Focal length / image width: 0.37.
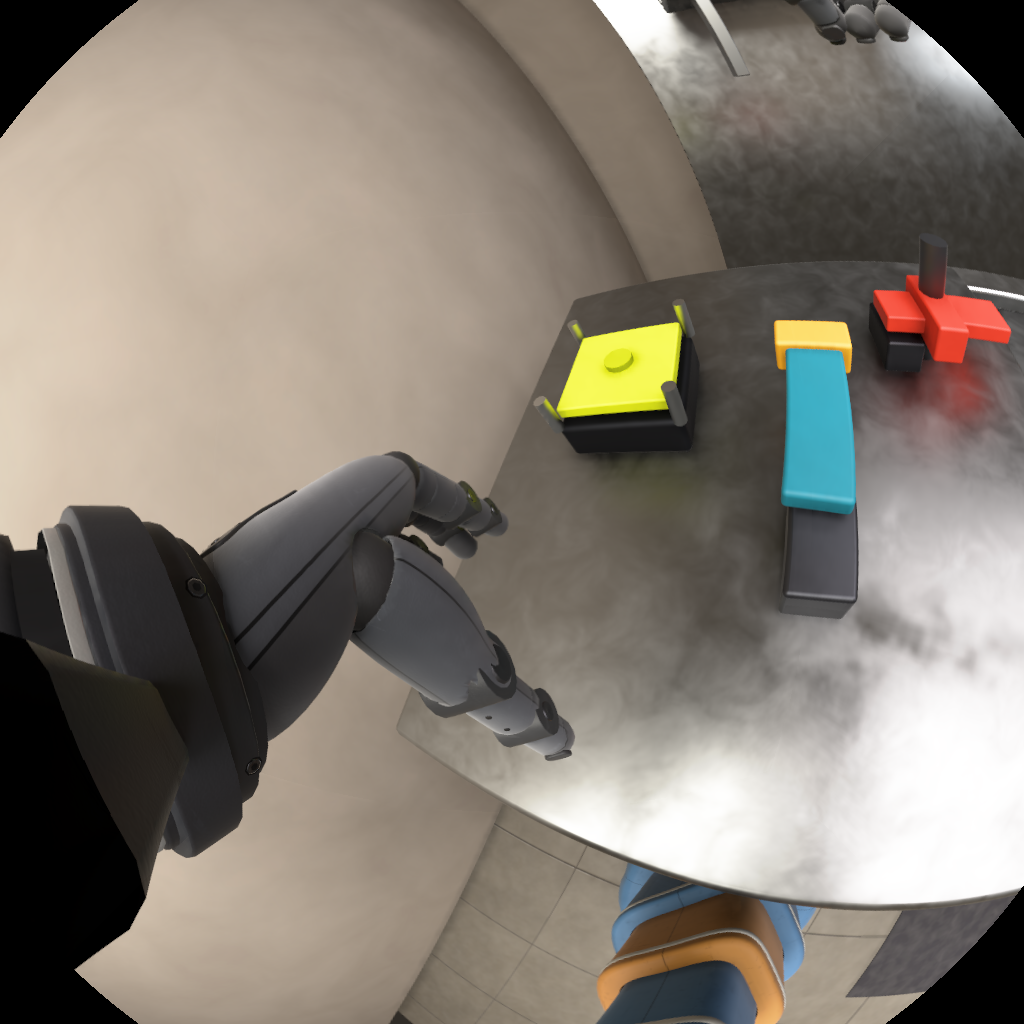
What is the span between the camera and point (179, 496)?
42.7 centimetres

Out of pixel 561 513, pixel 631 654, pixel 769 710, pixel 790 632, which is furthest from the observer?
pixel 561 513

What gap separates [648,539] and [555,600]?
119mm

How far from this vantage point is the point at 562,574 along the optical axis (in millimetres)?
417

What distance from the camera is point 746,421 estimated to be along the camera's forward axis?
373 mm

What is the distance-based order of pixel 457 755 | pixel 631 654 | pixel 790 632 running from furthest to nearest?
1. pixel 457 755
2. pixel 631 654
3. pixel 790 632

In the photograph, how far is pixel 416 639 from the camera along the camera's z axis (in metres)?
0.084

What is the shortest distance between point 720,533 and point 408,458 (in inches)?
12.47

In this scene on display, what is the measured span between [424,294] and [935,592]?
0.995m

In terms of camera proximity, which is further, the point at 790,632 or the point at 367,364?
the point at 367,364

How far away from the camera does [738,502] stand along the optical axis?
0.339m

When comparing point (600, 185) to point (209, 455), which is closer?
point (209, 455)

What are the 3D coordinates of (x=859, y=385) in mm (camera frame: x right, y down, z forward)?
(406, -148, 298)

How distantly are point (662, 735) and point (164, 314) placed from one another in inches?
33.20

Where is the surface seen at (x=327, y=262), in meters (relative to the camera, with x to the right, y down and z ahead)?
(-0.359, -0.485, 0.572)

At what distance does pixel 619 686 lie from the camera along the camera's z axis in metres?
0.319

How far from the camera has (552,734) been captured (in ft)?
0.380

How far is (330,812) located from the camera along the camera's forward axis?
60.2cm

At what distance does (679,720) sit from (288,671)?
0.323m

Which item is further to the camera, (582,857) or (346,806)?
(582,857)

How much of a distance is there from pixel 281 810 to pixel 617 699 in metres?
0.753

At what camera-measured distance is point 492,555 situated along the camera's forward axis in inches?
19.24

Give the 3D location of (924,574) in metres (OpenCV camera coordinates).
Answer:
(0.362, 0.055, 0.190)
